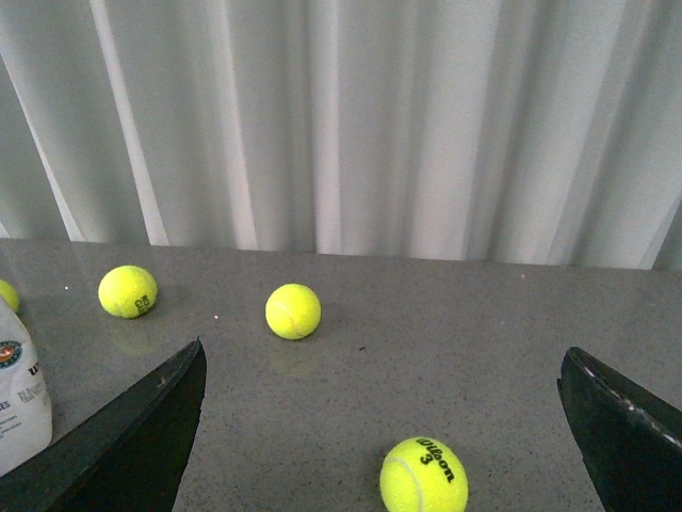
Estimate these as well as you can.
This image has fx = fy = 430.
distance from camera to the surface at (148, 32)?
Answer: Estimated at 0.561 m.
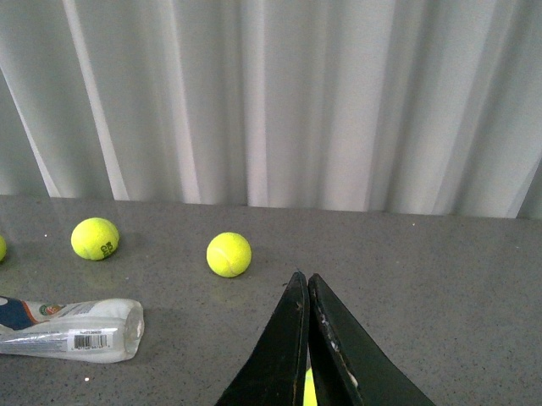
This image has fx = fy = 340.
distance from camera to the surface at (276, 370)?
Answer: Estimated at 0.063 m.
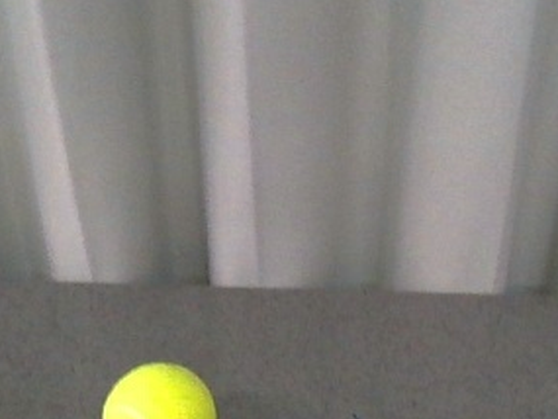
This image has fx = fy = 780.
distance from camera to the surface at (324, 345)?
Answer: Estimated at 0.589 m.
